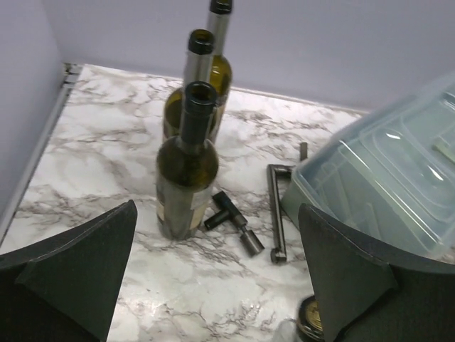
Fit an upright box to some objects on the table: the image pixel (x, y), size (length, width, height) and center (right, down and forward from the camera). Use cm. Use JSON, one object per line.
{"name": "green glass wine bottle", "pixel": [187, 162], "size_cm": [6.6, 5.3, 29.1], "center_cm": [-5.4, 2.2, 35.1]}

